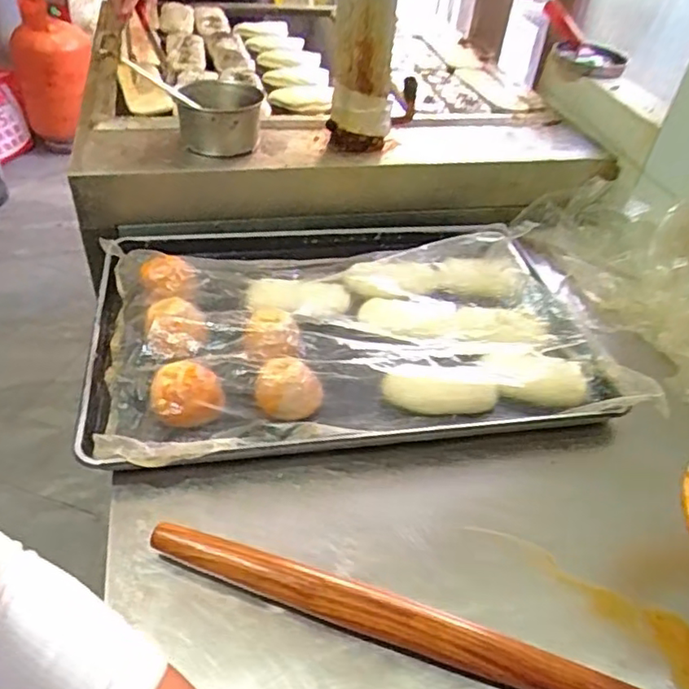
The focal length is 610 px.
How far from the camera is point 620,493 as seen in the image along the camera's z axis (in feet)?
2.146

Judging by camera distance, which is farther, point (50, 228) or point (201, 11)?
point (50, 228)

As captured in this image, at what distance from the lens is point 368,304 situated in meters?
0.782

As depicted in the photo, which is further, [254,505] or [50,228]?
[50,228]

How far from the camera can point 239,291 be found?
73.4 centimetres

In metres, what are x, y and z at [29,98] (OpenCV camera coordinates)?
(-1.137, -0.890, 2.188)

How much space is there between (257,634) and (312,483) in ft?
0.495

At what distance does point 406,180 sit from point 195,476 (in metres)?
0.555

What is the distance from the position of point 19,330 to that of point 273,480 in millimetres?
1465

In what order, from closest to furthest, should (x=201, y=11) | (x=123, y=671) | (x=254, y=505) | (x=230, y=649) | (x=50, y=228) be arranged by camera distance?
1. (x=123, y=671)
2. (x=230, y=649)
3. (x=254, y=505)
4. (x=201, y=11)
5. (x=50, y=228)

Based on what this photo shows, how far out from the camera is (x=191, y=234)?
2.795ft

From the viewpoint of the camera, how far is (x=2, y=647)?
0.901 feet

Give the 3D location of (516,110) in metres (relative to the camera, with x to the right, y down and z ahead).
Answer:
(0.311, -0.423, 1.093)

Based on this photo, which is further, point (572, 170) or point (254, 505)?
point (572, 170)

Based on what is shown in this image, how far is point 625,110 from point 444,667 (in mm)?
903

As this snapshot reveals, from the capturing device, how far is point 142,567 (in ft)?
1.715

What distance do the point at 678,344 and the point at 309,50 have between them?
0.846 m

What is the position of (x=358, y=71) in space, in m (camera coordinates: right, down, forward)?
(0.020, -0.387, 0.858)

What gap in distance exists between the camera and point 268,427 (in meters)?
0.627

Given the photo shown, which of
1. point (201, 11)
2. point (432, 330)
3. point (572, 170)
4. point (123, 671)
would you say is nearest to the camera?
point (123, 671)

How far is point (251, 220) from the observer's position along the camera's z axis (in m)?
0.884

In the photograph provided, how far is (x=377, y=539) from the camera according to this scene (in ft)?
1.835

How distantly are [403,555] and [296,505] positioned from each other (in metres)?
0.110
